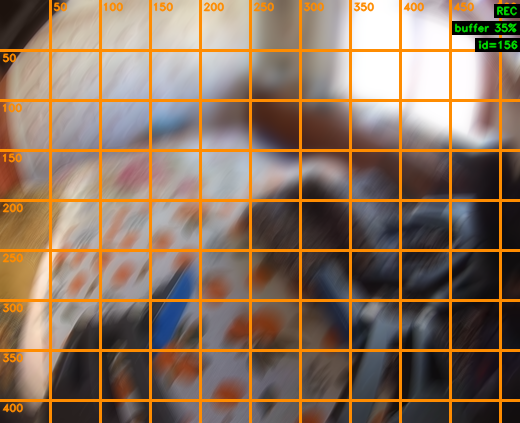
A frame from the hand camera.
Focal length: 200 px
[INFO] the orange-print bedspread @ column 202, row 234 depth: 21.3 cm
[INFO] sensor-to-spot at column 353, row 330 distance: 6.2 cm
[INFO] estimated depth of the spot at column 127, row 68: 103.1 cm
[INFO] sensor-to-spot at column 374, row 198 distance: 28.5 cm
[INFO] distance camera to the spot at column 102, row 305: 13.2 cm
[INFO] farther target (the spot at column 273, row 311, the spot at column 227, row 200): the spot at column 227, row 200
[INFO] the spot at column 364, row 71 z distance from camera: 116.4 cm
